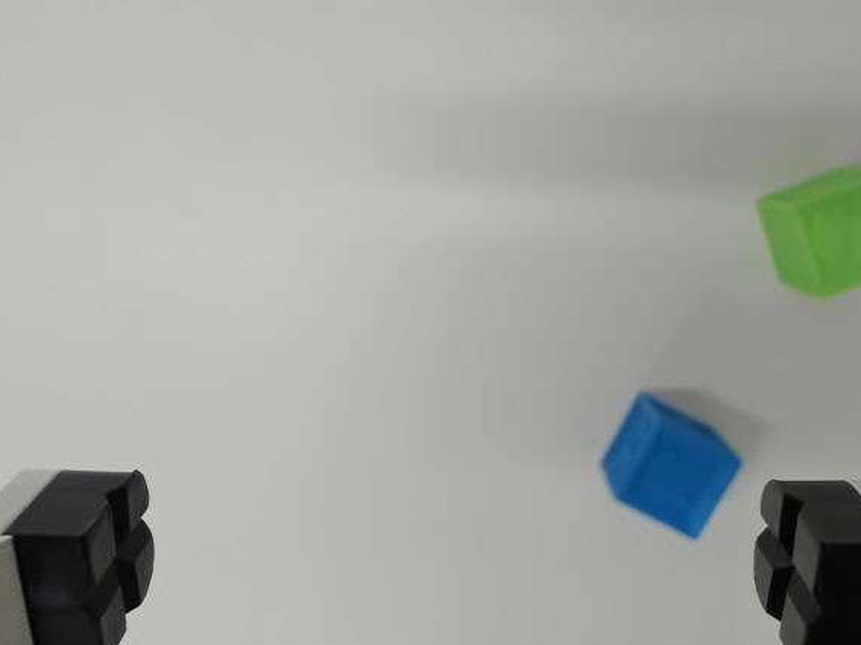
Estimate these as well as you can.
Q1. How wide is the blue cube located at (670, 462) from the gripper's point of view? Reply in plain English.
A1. Edge to edge, the blue cube located at (670, 462) spans 7.2 centimetres.

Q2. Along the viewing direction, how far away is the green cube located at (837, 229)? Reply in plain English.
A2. The camera is separated from the green cube located at (837, 229) by 41.3 centimetres.

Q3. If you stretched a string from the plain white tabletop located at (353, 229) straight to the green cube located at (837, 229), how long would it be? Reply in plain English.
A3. The segment joining the plain white tabletop and the green cube located at (837, 229) has a length of 27.2 centimetres.

